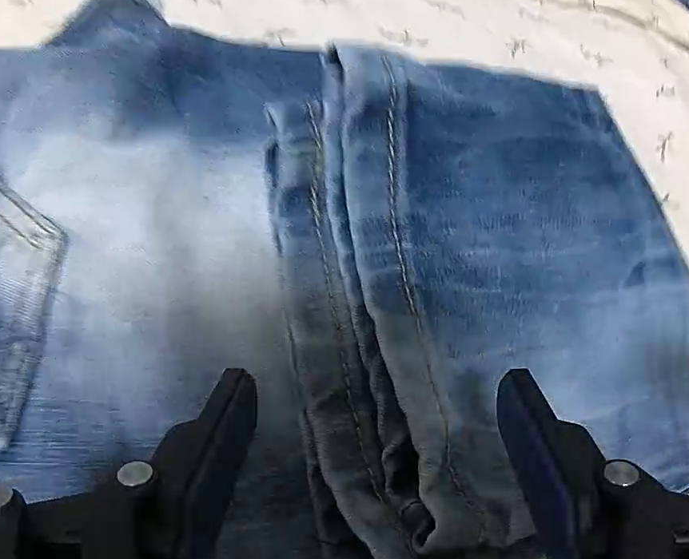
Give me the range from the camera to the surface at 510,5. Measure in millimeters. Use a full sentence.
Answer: In this image, the depth of the surface at 510,5 is roughly 280 millimeters.
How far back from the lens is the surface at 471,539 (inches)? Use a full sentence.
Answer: The surface at 471,539 has a depth from the camera of 4.6 inches.
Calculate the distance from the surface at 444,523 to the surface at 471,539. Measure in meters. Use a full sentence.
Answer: The vector from the surface at 444,523 to the surface at 471,539 has a length of 0.011 meters.
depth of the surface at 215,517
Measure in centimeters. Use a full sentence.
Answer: From the lens, the surface at 215,517 is about 8.1 centimeters away.
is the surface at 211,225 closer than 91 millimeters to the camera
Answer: no
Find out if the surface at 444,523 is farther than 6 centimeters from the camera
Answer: yes
